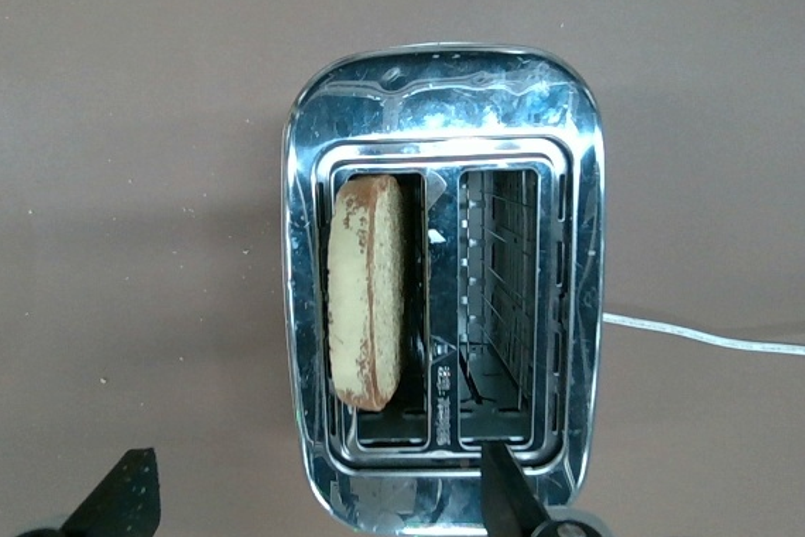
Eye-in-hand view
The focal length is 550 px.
- speckled brown toast slice (x, y): 366,290
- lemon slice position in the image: No lemon slice visible
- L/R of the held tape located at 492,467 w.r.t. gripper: Not in the image
